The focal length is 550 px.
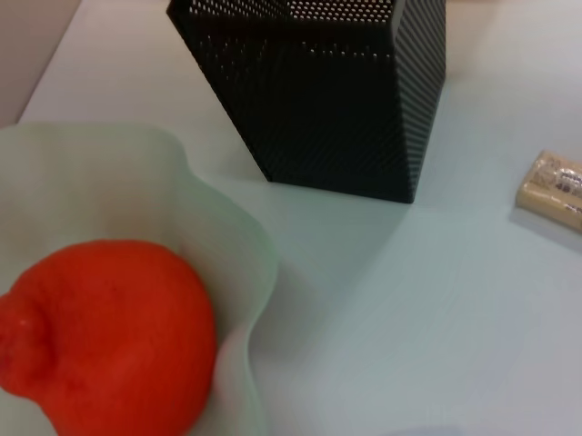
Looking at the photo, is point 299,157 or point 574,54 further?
point 574,54

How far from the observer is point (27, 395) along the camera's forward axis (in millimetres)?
188

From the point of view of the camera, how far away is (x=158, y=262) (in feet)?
0.723

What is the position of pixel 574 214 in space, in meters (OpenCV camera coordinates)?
(0.112, -0.002, 0.217)

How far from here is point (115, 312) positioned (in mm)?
202

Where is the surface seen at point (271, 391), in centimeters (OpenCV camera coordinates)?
(-0.6, 7.0, 22.7)

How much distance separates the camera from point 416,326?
8.79 inches

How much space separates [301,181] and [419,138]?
56 millimetres

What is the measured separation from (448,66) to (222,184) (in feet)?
0.412

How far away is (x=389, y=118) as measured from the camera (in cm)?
18.6

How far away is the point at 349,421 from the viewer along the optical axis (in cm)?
21.5

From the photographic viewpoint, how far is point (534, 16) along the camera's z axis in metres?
0.273

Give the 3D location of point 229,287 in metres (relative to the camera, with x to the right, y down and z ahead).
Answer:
(-0.022, 0.026, 0.216)

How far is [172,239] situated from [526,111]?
6.61 inches

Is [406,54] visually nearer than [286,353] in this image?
Yes

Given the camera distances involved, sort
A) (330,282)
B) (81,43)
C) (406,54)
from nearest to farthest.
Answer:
(406,54), (330,282), (81,43)

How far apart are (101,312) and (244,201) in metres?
0.093

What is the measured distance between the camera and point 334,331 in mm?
232

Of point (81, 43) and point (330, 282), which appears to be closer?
point (330, 282)

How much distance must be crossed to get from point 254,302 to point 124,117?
16.6 cm

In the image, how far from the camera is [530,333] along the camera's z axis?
0.211m

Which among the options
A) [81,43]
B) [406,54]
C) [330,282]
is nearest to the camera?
[406,54]
